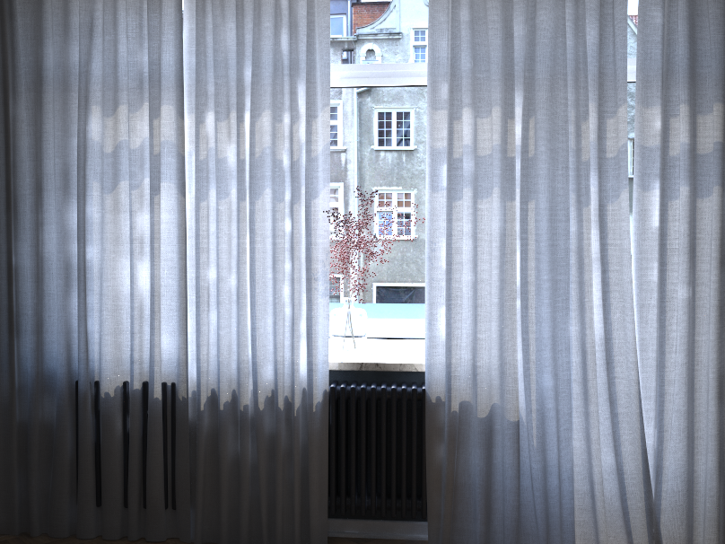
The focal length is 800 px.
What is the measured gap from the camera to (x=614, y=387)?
344cm

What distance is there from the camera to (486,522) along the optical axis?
354 cm

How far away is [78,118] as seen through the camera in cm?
360

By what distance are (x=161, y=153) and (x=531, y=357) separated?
1895 mm

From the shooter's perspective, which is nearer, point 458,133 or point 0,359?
point 458,133

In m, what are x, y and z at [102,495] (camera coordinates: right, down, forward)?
(-1.21, 1.04, 3.70)

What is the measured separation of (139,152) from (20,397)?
130 cm

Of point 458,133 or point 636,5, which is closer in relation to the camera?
point 458,133

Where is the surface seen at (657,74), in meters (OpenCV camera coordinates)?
(1.26, -0.84, 3.42)

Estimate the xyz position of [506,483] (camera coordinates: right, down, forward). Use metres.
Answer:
(0.63, 0.92, 3.52)

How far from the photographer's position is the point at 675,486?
3.52 m

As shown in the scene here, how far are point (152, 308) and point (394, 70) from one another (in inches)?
63.7

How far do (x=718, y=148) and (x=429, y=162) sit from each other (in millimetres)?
1221

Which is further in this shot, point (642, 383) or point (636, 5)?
point (636, 5)

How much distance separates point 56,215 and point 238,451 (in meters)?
1.38

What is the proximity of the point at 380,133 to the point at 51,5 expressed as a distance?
64.9 inches

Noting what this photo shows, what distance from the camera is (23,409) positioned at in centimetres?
374

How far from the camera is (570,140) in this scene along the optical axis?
11.3ft

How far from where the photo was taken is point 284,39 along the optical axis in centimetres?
352

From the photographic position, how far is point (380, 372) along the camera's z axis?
3754 millimetres

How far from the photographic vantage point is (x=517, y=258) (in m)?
3.51
